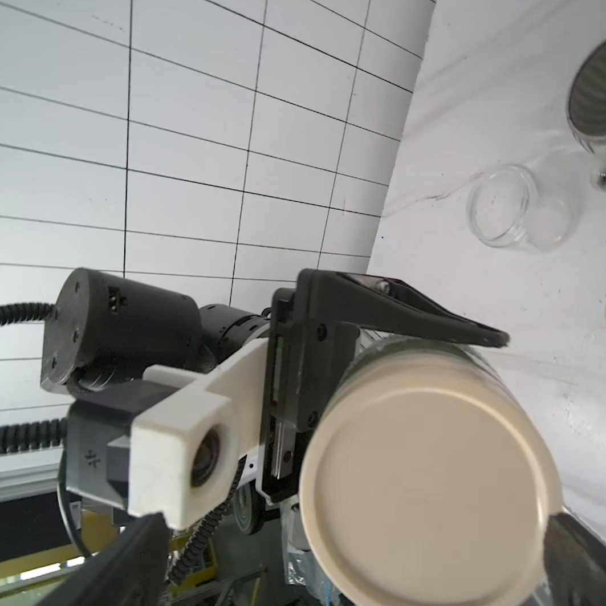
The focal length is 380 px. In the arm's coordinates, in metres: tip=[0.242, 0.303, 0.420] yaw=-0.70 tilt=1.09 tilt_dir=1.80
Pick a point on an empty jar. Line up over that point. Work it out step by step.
Empty jar: pixel (510, 213)
Spot straight below the gripper: (458, 506)
Error right in the image ≈ -0.163 m (measured in the arm's xy plane; from this camera angle, the point appears right of the landing spot)
Error up in the image ≈ 0.186 m
Image right, in the arm's axes = (cos(yaw), sin(yaw)) = (cos(-0.70), sin(-0.70)) = (0.765, -0.644)
Image up, in the arm's axes = (-sin(yaw), cos(yaw)) = (0.644, 0.765)
Move = error right * image right + error up * image up = -0.163 * (0.765, -0.644) + 0.186 * (0.644, 0.765) = (-0.005, 0.247) m
Target = tip + move = (0.242, 0.303) + (-0.005, 0.247) = (0.237, 0.550) m
Distance to move = sqrt((-0.005)^2 + 0.247^2) = 0.247 m
Lined up already (within 0.02 m)? 0.247 >= 0.02, so no
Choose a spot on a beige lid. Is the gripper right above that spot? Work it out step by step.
Beige lid: pixel (427, 504)
Spot straight below the gripper: (458, 506)
Error right in the image ≈ -0.007 m
Error up in the image ≈ -0.001 m
Image right, in the arm's axes = (cos(yaw), sin(yaw)) = (cos(-0.70), sin(-0.70)) = (0.765, -0.644)
Image up, in the arm's axes = (-sin(yaw), cos(yaw)) = (0.644, 0.765)
Move = error right * image right + error up * image up = -0.007 * (0.765, -0.644) + (-0.001) * (0.644, 0.765) = (-0.006, 0.004) m
Target = tip + move = (0.242, 0.303) + (-0.006, 0.004) = (0.236, 0.307) m
Distance to move = sqrt((-0.006)^2 + 0.004^2) = 0.007 m
Lined up (within 0.02 m)? 0.007 < 0.02, so yes
